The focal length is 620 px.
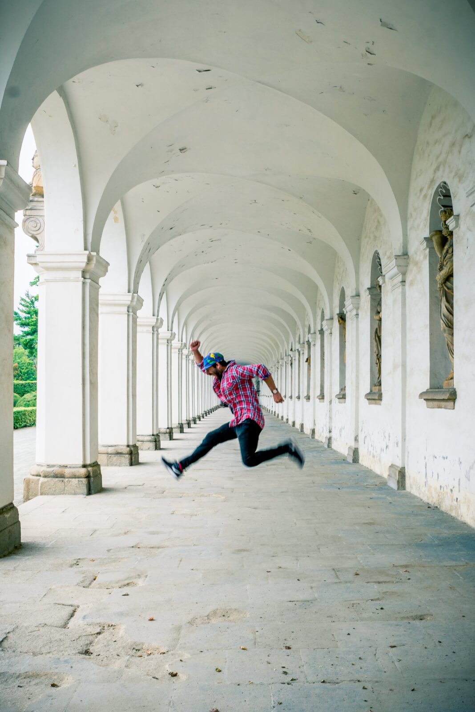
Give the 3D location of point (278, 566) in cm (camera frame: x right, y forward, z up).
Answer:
(29, 439, -149)

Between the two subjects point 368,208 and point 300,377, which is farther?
point 300,377

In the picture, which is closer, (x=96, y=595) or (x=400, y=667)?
(x=400, y=667)

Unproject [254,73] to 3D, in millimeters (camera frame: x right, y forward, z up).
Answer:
(190, 6914, 3139)

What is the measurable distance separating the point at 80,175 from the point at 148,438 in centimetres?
717

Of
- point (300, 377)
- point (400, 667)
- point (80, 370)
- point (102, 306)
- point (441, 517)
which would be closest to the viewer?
point (400, 667)

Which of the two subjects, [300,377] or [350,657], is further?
[300,377]

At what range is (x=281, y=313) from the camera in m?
26.2

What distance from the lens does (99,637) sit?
309 cm

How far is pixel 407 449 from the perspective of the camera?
27.1ft

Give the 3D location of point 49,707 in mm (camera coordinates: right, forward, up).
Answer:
(-719, 2377, -1342)

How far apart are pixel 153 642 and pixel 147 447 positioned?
10867 mm

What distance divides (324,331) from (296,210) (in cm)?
513

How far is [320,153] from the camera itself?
9.06 meters

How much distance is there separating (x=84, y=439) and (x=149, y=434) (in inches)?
244

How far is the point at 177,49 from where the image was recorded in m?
6.39

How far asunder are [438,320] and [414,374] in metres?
0.90

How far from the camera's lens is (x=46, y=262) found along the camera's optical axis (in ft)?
24.9

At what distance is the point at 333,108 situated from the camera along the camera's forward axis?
307 inches

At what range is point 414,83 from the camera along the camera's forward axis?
731cm

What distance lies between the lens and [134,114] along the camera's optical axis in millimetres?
7742

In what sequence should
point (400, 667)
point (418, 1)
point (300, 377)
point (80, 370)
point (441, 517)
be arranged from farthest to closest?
point (300, 377), point (80, 370), point (441, 517), point (418, 1), point (400, 667)

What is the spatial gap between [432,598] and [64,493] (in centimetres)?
498
